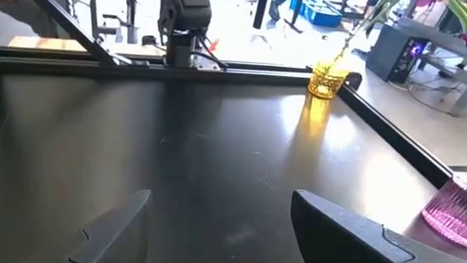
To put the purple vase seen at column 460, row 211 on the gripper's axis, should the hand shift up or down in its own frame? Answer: You'd move down.
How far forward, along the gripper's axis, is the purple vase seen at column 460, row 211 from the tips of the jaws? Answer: I'd say 212 millimetres.
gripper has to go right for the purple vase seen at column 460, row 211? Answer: yes
